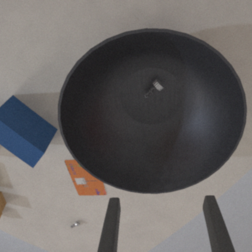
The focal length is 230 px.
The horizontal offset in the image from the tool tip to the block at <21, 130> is 17.0 cm left.
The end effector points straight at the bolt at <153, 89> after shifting 0.1 cm left and 1.8 cm up.
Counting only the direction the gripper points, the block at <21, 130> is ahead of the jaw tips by 12.6 cm.
